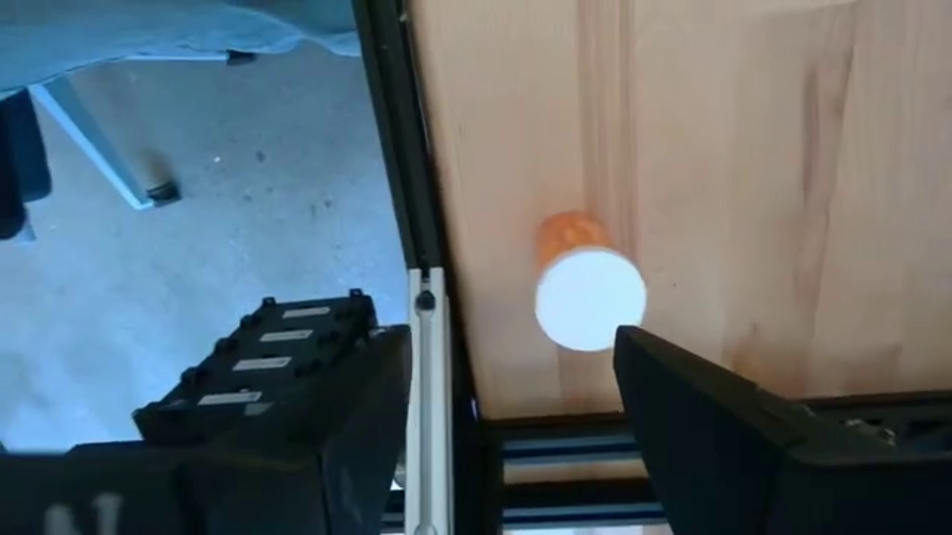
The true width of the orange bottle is 1.6 in.
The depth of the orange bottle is 7.7 in.
